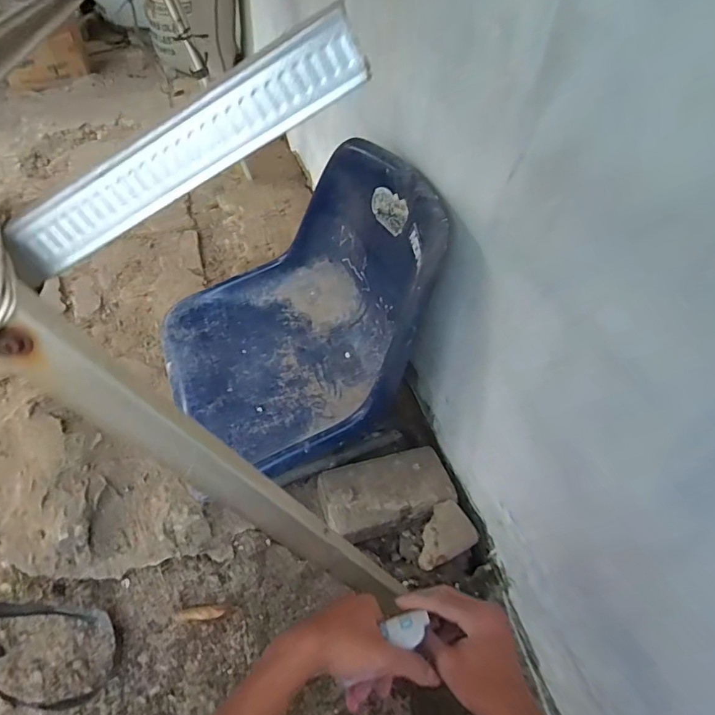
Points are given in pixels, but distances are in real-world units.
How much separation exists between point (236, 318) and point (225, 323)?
0.025m

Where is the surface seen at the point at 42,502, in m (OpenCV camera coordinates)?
(-0.519, 0.234, 0.752)

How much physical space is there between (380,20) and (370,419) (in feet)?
2.151

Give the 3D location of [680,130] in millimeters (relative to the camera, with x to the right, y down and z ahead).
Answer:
(222, -159, 334)

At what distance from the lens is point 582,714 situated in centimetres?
66.6

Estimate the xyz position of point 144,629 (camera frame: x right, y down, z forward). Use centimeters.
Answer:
(-32.4, 40.4, 72.0)

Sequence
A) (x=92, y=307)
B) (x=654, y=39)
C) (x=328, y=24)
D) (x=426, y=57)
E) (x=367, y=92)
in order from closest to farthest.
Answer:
(x=328, y=24) < (x=654, y=39) < (x=426, y=57) < (x=367, y=92) < (x=92, y=307)

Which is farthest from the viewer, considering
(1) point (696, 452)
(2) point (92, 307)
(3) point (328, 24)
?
(2) point (92, 307)

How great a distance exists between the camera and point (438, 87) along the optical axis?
634 millimetres

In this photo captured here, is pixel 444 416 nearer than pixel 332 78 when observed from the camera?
No

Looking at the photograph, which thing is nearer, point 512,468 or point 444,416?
point 512,468

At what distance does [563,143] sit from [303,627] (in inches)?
20.26

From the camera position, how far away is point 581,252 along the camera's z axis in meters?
0.483

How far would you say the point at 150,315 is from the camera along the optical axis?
41.82 inches

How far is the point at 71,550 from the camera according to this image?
72.2 cm

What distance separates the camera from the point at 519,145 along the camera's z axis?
51.3 cm

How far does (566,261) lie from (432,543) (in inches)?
19.24

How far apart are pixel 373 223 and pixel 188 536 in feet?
1.960

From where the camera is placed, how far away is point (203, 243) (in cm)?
126.3

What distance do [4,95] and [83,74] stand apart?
0.334 meters

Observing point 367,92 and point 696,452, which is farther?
point 367,92

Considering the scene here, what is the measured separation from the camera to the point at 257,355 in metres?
0.924

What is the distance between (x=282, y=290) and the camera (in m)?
1.005
